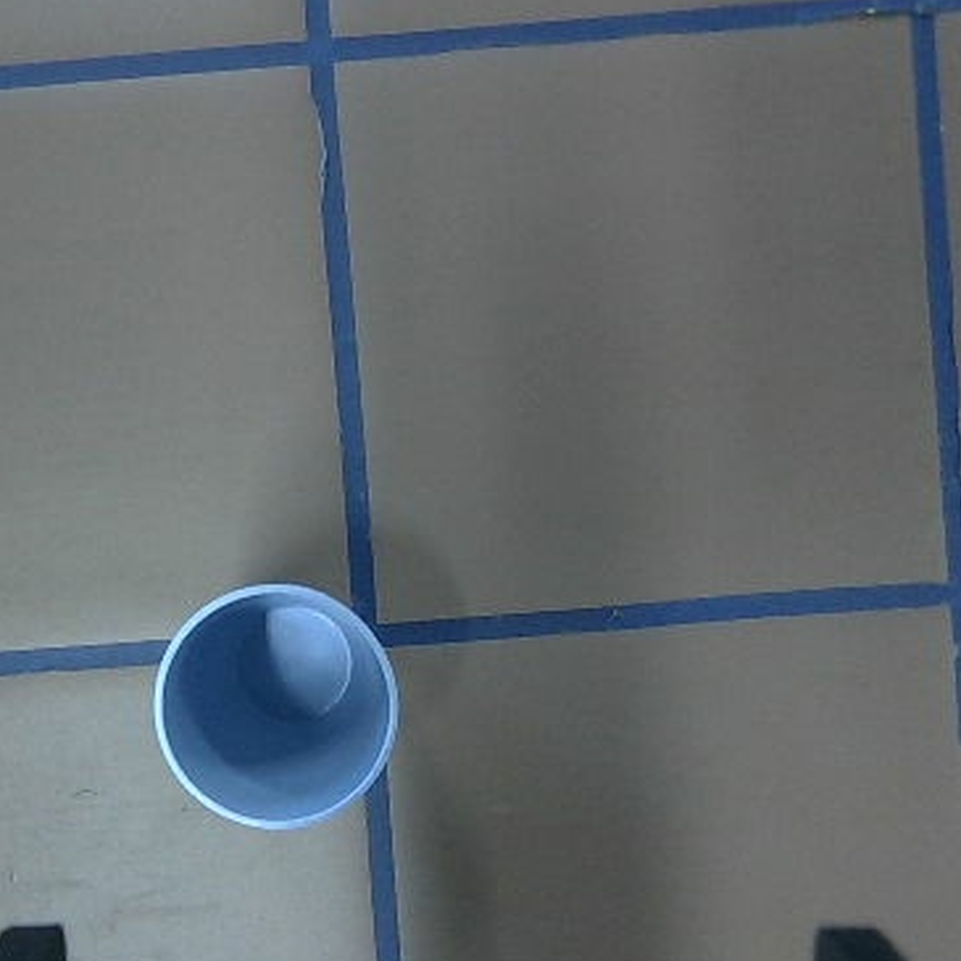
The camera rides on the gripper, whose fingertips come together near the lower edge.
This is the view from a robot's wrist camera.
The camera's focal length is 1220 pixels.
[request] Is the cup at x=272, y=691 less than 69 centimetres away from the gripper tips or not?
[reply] Yes
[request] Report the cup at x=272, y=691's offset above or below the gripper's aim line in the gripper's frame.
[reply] Down: 5.1 centimetres
